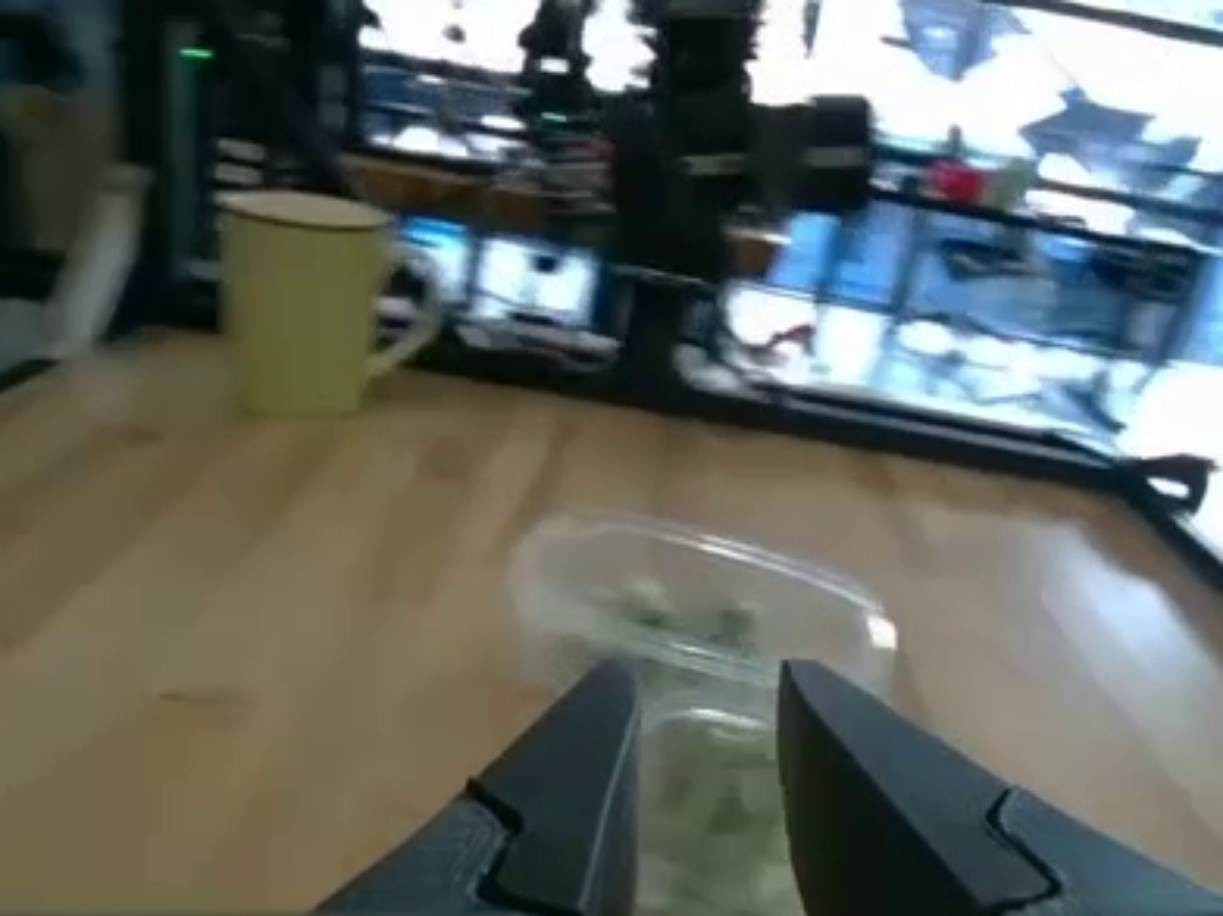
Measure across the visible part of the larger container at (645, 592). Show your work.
Physical span ≈ 14.6 cm
Opposite edges: (514, 593), (896, 638)
Apparent span = √((896 − 514)² + (638 − 593)²) = 385 px
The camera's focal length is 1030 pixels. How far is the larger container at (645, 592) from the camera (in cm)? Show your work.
Distance from the camera = focal length × physical span ÷ apparent span = 1030 × 14.6 ÷ 385 = 39.1 cm
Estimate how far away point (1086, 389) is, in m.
4.066
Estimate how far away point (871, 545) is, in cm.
58.9
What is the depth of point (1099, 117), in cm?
387.0
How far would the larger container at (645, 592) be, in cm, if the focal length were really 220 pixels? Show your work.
Distance from the camera = focal length × physical span ÷ apparent span = 220 × 14.6 ÷ 385 = 8.3 cm
